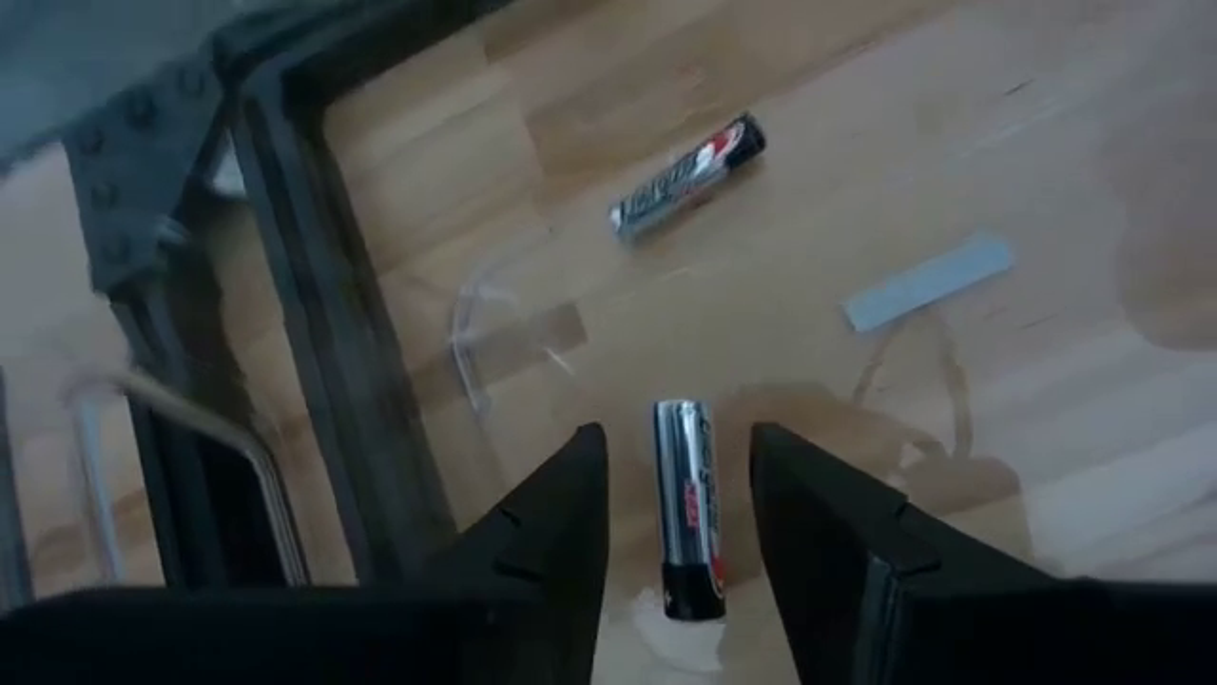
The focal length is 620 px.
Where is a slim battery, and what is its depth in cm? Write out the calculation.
Position in the image: (681, 415)
Endpoints: (681, 399), (695, 619)
Apparent span = √((695 - 681)² + (619 - 399)²) = 220 px
Actual span ≈ 4.9 cm
Depth = focal length · actual span / apparent span = 620 · 4.9 / 220 = 13.8 cm
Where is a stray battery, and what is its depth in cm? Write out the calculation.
Position in the image: (681, 183)
Endpoints: (614, 232), (759, 128)
Apparent span = √((759 - 614)² + (232 - 128)²) = 178 px
Actual span ≈ 4.5 cm
Depth = focal length · actual span / apparent span = 620 · 4.5 / 178 = 15.7 cm
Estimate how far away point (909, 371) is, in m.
0.143
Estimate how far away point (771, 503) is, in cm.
9.2
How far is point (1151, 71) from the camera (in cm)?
14.1
